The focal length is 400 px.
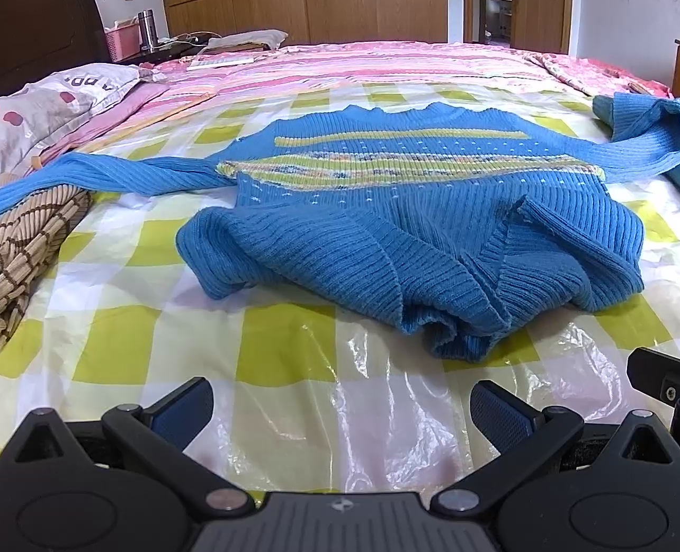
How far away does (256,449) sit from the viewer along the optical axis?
170 millimetres

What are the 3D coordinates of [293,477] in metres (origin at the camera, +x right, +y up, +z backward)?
(-0.021, -0.089, -0.158)

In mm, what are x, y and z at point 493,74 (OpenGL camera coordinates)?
(335, 445, -740)

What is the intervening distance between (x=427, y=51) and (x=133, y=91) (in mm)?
774

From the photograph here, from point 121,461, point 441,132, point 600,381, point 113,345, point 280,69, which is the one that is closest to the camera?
point 121,461

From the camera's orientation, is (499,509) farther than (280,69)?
No

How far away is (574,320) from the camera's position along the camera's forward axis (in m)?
0.212

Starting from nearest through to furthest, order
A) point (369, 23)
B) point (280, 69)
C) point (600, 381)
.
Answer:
point (600, 381) < point (280, 69) < point (369, 23)

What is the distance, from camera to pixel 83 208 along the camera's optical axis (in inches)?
13.84

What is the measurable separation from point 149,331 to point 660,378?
27.4 cm

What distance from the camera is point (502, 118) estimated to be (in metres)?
0.437

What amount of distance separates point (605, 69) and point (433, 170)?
4.088ft

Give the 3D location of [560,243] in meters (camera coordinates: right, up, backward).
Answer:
(0.142, 0.022, -0.227)

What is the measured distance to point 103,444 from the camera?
0.078 m

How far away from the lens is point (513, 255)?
23.4 centimetres

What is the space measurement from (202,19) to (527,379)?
2.558 m

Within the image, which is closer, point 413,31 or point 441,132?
point 441,132

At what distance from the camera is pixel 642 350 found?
133 mm

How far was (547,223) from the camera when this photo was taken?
230 millimetres

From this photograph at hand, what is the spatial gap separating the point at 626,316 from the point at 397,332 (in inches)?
6.25

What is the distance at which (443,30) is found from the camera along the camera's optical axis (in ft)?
6.663

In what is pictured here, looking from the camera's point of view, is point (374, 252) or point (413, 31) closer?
point (374, 252)

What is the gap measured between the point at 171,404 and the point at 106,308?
173 millimetres
